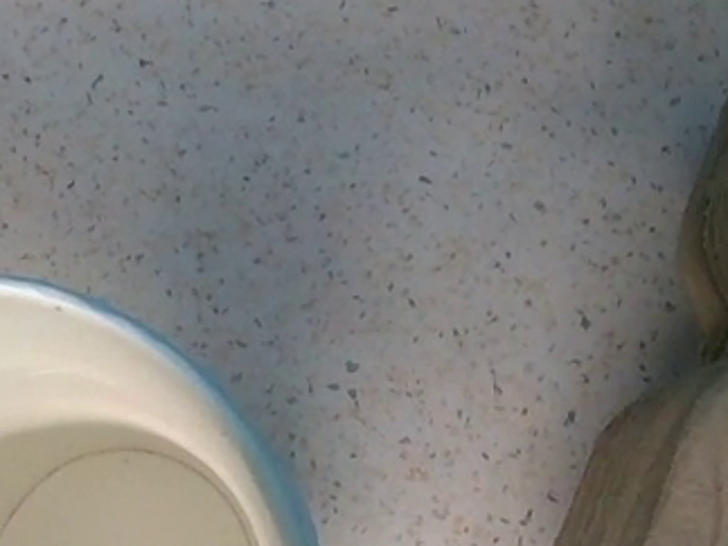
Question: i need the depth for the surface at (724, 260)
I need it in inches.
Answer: ~9.4 inches

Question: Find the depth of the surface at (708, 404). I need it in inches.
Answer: ~7.5 inches

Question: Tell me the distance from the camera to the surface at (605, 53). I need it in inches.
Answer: ~12.8 inches

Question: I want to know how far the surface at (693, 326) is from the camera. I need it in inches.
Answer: ~11.9 inches

